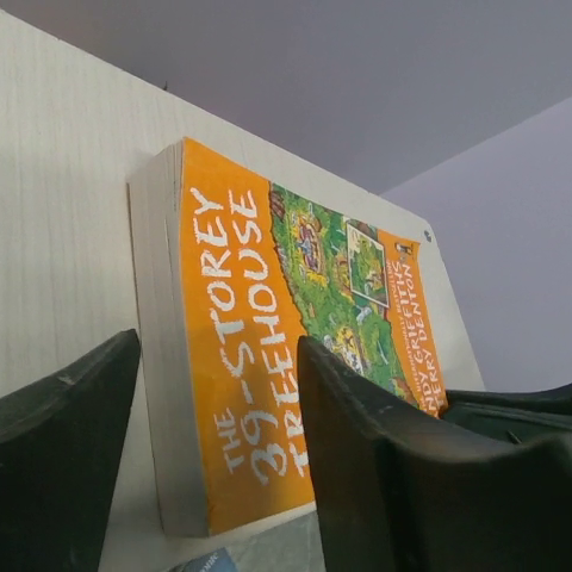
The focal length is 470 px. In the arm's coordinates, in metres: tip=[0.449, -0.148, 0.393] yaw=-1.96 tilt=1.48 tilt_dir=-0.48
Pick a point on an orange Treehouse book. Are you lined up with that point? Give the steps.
Orange Treehouse book: pixel (277, 268)
Where the gripper would land, going straight down: (209, 347)
Offset right in the image ≈ 0.032 m
Offset up in the image ≈ 0.044 m
Image right, in the arm's axes = (cos(yaw), sin(yaw)) = (cos(-1.96), sin(-1.96)) = (-0.379, -0.925)
Image up, in the arm's axes = (-sin(yaw), cos(yaw)) = (0.925, -0.379)
Move = offset right × image right + offset up × image up = 0.032 × (-0.379, -0.925) + 0.044 × (0.925, -0.379) = (0.029, -0.046) m
Goal = tip + move = (0.449, -0.148) + (0.029, -0.046) = (0.478, -0.194) m
Distance to move = √(0.029² + (-0.046)²) = 0.054 m
Lined up (within 0.02 m)? 0.054 ≥ 0.02, so no
